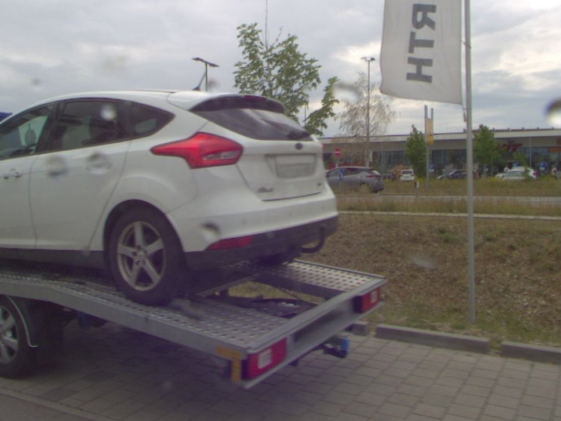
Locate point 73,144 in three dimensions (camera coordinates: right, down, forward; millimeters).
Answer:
(-1509, -465, 4040)

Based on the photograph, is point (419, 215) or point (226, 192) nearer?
point (226, 192)

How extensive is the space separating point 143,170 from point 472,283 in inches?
361

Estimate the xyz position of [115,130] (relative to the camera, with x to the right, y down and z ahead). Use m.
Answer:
(-1.12, -0.53, 3.80)

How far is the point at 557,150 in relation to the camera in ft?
258

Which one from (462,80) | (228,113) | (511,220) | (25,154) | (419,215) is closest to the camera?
(228,113)

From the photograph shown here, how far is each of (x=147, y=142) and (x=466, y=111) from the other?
7.52 metres

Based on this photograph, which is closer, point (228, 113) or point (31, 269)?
point (228, 113)

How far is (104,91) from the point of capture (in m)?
4.27

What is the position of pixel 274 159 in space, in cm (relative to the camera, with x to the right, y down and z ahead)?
(-5, -33, 379)

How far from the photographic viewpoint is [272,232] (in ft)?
11.8

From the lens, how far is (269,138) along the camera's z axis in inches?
147

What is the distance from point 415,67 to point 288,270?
625 cm

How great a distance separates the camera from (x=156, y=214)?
360cm

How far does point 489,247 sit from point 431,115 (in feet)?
73.2

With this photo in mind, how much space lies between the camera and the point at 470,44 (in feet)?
32.2

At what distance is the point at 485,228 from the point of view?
1258cm

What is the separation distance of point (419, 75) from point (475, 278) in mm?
3520

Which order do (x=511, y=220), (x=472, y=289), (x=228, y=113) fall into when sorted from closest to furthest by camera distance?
(x=228, y=113) → (x=472, y=289) → (x=511, y=220)

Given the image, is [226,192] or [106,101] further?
[106,101]

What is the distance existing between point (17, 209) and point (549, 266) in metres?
9.95

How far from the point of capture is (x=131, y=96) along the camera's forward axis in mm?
3983

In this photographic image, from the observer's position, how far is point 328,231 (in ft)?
13.1
